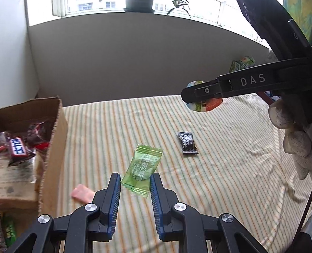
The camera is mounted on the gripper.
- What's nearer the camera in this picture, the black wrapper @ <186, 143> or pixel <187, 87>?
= pixel <187, 87>
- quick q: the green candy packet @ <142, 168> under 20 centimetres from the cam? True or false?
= true
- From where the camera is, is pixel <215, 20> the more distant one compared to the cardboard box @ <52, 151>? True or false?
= true
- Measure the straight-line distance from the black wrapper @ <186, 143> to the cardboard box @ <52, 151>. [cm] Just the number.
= 20.2
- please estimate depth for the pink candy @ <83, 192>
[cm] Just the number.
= 17.3
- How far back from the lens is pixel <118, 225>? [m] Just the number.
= 0.153
